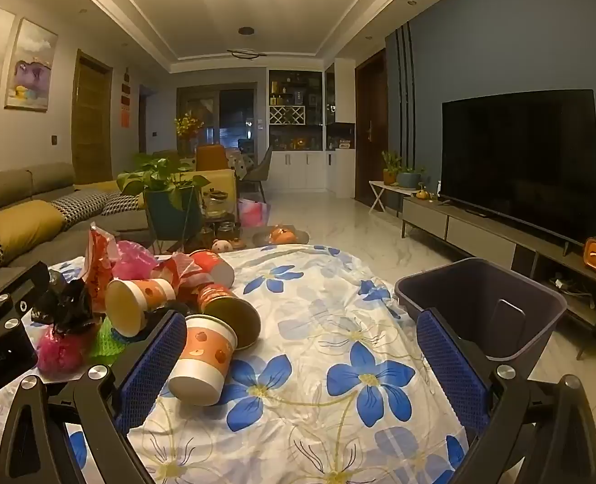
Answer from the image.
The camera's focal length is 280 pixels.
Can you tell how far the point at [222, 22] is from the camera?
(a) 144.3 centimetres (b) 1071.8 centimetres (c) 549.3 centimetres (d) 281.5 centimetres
d

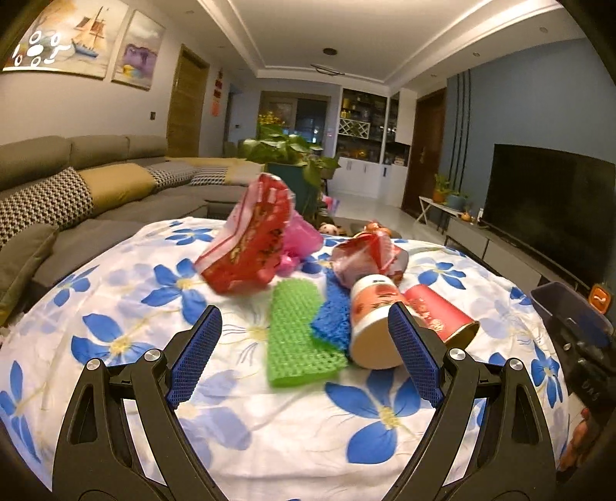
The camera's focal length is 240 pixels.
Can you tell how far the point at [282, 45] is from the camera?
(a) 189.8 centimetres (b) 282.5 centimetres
b

